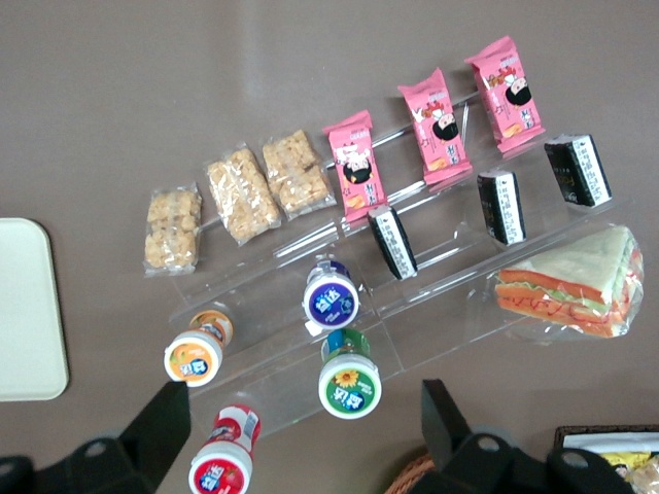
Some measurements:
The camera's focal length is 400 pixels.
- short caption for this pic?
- Snacks on a clear tiered stand
- From the camera's point of view, is the point at (x=436, y=332) or the point at (x=425, y=23) farther away? Reply in plain English.
- Between the point at (x=425, y=23) and the point at (x=436, y=332), the object deeper in the scene is the point at (x=436, y=332).
- depth of the green gum located at (x=350, y=386)
[metres] Reply in plain English.
- The green gum located at (x=350, y=386) appears at a camera distance of 0.343 m.
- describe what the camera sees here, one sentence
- A clear tiered stand on a gray-brown surface holds packaged snacks, small white-capped bottles and a wrapped sandwich, with black gripper fingers at the bottom edge.
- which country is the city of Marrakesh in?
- Morocco
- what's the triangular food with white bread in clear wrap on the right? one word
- Sandwich
